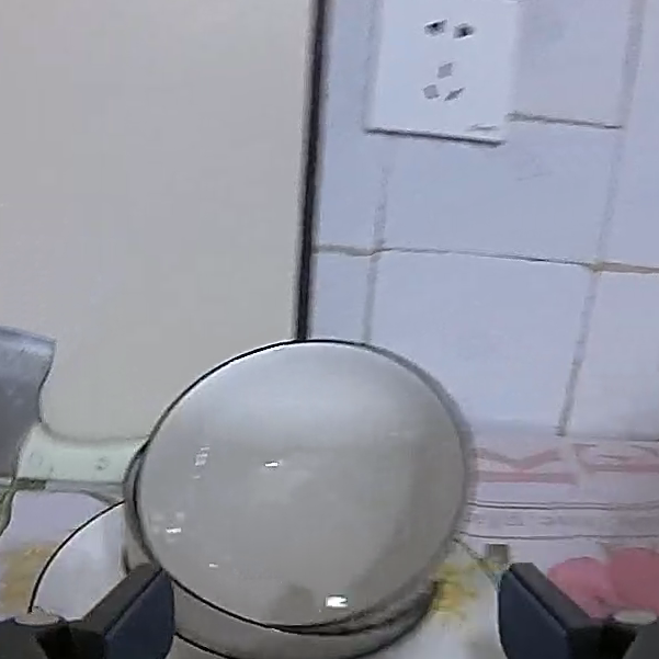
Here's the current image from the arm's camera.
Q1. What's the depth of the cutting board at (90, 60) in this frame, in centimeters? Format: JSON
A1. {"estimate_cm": 43.1}

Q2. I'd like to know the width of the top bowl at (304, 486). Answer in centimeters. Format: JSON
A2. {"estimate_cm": 11.9}

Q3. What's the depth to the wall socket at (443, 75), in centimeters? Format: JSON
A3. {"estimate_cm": 47.0}

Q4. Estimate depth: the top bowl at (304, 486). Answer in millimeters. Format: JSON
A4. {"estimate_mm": 314}

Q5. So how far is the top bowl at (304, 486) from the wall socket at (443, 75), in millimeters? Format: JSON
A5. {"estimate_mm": 288}

